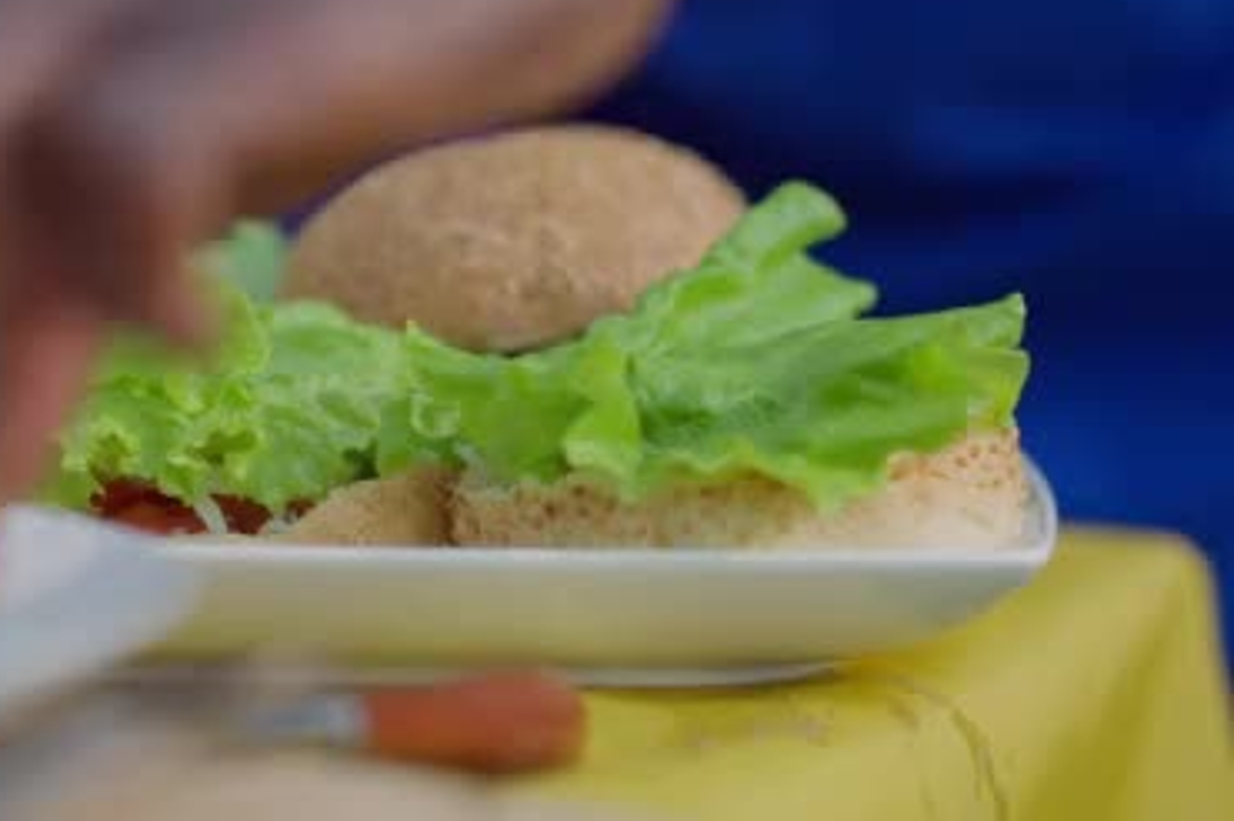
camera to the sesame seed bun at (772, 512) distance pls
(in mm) That's 1021 mm.
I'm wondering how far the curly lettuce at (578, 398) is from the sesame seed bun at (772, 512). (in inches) I'd say 2.0 in.
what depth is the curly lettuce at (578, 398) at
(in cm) Approximately 104.7 cm.
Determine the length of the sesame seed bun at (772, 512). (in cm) Maybe 11.8 cm.
